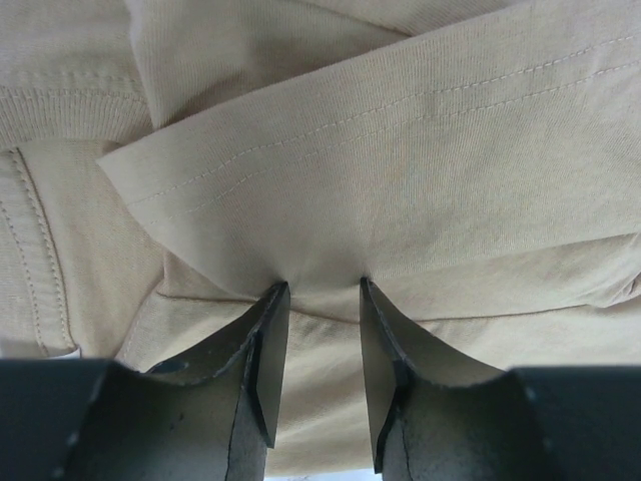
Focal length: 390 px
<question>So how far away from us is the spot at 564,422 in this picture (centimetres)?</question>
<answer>It's 3.1 cm away.</answer>
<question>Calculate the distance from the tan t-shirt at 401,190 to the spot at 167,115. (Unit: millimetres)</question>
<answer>That's roughly 77 mm.</answer>
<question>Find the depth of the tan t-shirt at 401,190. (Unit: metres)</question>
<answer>Close to 0.133 m.</answer>
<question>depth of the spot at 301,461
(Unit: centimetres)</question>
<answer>Approximately 20.1 cm.</answer>
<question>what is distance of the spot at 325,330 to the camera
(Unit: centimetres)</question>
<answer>16.5 cm from the camera.</answer>
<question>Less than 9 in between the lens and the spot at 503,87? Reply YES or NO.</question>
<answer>YES</answer>
